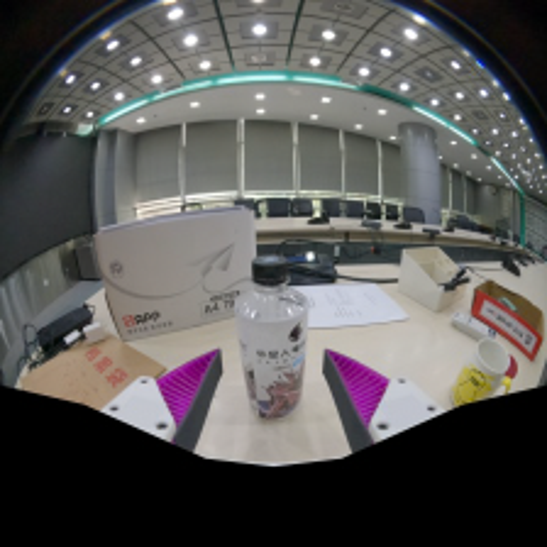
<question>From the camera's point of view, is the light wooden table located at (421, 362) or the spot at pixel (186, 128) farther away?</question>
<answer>The spot at pixel (186, 128).</answer>
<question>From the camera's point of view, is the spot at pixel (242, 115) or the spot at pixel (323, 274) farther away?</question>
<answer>The spot at pixel (242, 115).</answer>
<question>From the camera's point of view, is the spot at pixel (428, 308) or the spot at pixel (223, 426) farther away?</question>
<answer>The spot at pixel (428, 308).</answer>
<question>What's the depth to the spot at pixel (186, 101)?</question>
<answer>Its depth is about 2.58 m.</answer>
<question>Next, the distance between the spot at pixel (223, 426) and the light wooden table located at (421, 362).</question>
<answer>Somewhere around 0.32 m.</answer>
